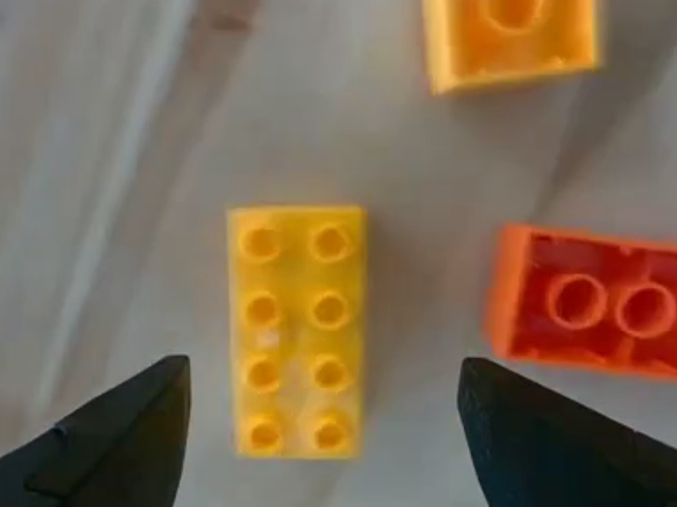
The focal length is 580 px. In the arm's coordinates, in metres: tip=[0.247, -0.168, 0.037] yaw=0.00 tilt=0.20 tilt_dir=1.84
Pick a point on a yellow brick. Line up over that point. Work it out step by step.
Yellow brick: at (297, 328)
Spot straight below the gripper: (331, 344)
Gap right in the picture ≈ -0.008 m
Gap up in the picture ≈ 0.004 m
Picture right, in the arm's axes = (cos(yaw), sin(yaw)) = (cos(0.00), sin(0.00)) = (1.000, 0.000)
Picture up, in the arm's axes = (-sin(yaw), cos(yaw)) = (0.000, 1.000)
Move = gap right · picture right + gap up · picture up = -0.008 · (1.000, 0.000) + 0.004 · (0.000, 1.000) = (-0.008, 0.004) m
Goal = tip + move = (0.247, -0.168) + (-0.008, 0.004) = (0.239, -0.164) m
Distance to move = √((-0.008)² + 0.004²) = 0.009 m
Lined up before moving (within 0.02 m)? 0.009 < 0.02, so yes
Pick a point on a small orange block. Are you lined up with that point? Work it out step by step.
Small orange block: at (510, 20)
Spot straight below the gripper: (331, 344)
Gap right in the picture ≈ 0.039 m
Gap up in the picture ≈ 0.074 m
Picture right, in the arm's axes = (cos(yaw), sin(yaw)) = (cos(0.00), sin(0.00)) = (1.000, 0.000)
Picture up, in the arm's axes = (-sin(yaw), cos(yaw)) = (0.000, 1.000)
Move = gap right · picture right + gap up · picture up = 0.039 · (1.000, 0.000) + 0.074 · (0.000, 1.000) = (0.039, 0.074) m
Goal = tip + move = (0.247, -0.168) + (0.039, 0.074) = (0.286, -0.094) m
Distance to move = √(0.039² + 0.074²) = 0.084 m
Lined up (within 0.02 m)? 0.084 ≥ 0.02, so no
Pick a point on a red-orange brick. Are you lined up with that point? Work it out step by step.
Red-orange brick: at (644, 308)
Spot straight below the gripper: (331, 344)
Gap right in the picture ≈ 0.074 m
Gap up in the picture ≈ 0.009 m
Picture right, in the arm's axes = (cos(yaw), sin(yaw)) = (cos(0.00), sin(0.00)) = (1.000, 0.000)
Picture up, in the arm's axes = (-sin(yaw), cos(yaw)) = (0.000, 1.000)
Move = gap right · picture right + gap up · picture up = 0.074 · (1.000, 0.000) + 0.009 · (0.000, 1.000) = (0.074, 0.009) m
Goal = tip + move = (0.247, -0.168) + (0.074, 0.009) = (0.321, -0.159) m
Distance to move = √(0.074² + 0.009²) = 0.075 m
Lined up (within 0.02 m)? 0.075 ≥ 0.02, so no
